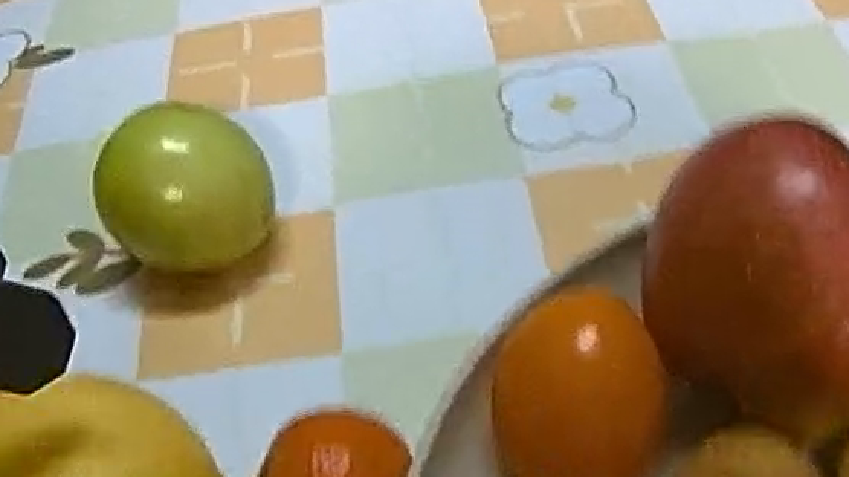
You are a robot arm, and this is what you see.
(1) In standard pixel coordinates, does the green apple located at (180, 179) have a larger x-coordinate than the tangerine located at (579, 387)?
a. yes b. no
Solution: b. no
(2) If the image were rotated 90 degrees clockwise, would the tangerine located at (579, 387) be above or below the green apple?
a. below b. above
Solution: a. below
